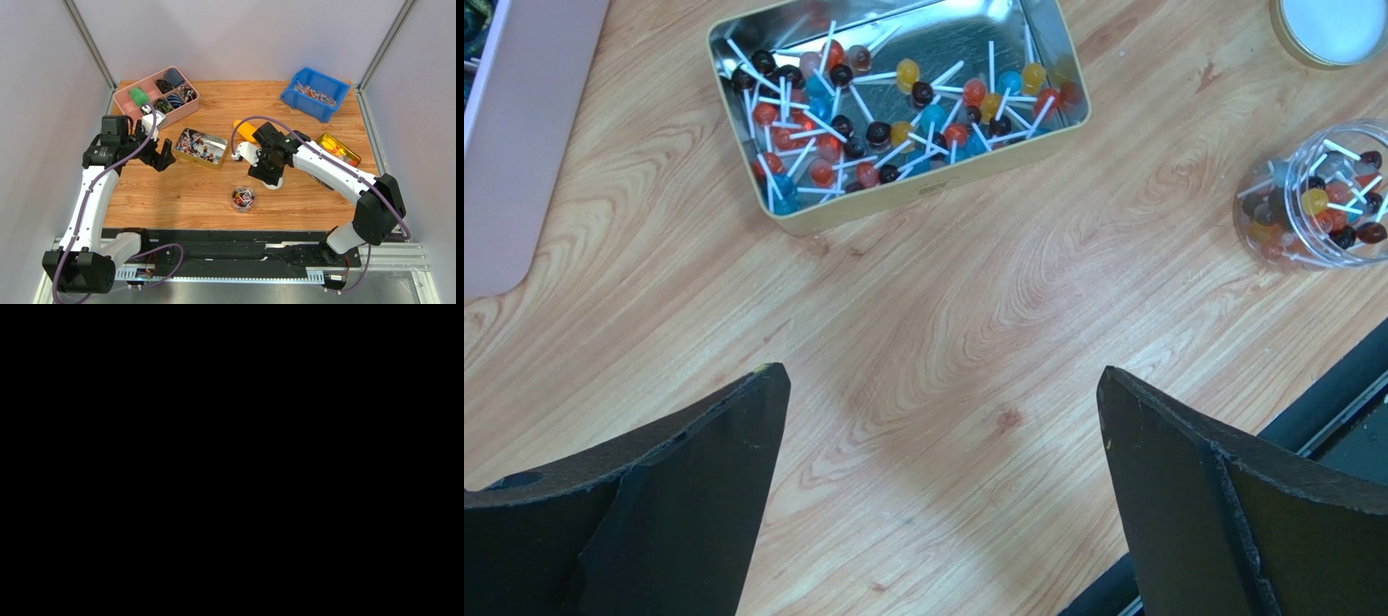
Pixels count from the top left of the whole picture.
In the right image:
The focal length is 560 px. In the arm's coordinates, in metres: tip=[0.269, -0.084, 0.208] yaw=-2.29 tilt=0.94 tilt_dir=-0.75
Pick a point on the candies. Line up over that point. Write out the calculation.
Candies: pixel (879, 133)
Spot straight below the gripper: (931, 363)
Error right in the picture ~ -0.034 m
Error up in the picture ~ 0.139 m
Picture right, in the arm's axes = (cos(yaw), sin(yaw)) = (cos(-2.29), sin(-2.29)) = (-0.659, -0.752)
Picture up, in the arm's axes = (-sin(yaw), cos(yaw)) = (0.752, -0.659)
Move = error right * picture right + error up * picture up = -0.034 * (-0.659, -0.752) + 0.139 * (0.752, -0.659) = (0.127, -0.066) m
Goal = tip + move = (0.269, -0.084) + (0.127, -0.066) = (0.396, -0.150) m
Distance to move = sqrt(0.127**2 + (-0.066)**2) = 0.143 m
Lined up to begin with (within 0.02 m)? 0.143 >= 0.02, so no
